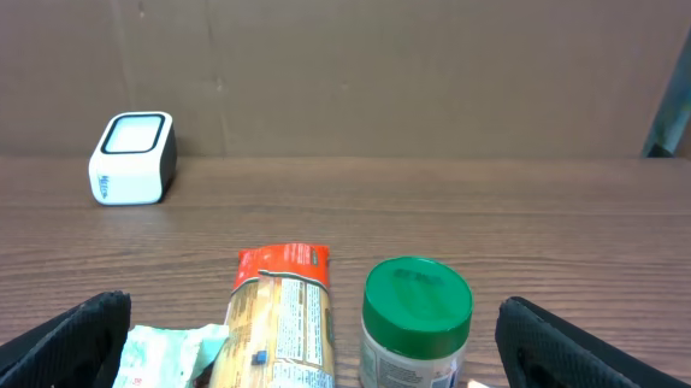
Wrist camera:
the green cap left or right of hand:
right
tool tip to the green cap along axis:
11 cm
